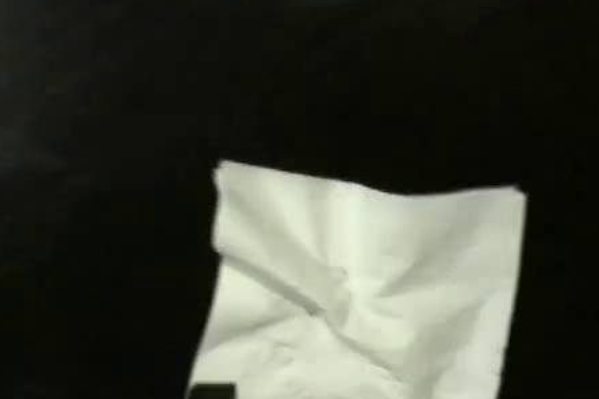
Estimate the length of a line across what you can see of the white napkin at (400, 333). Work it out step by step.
Actual span ≈ 15.5 cm
Edges: (211, 310), (505, 346)
Apparent span = √((505 - 211)² + (346 - 310)²) = 296 px
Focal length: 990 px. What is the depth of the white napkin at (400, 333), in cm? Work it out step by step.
Depth = focal length × actual span / apparent span = 990 × 15.5 / 296 = 51.8 cm
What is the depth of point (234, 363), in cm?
53.0
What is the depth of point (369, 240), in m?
0.501
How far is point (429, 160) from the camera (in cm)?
50.1
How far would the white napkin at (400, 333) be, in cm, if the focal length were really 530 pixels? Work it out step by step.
Depth = focal length × actual span / apparent span = 530 × 15.5 / 296 = 27.8 cm
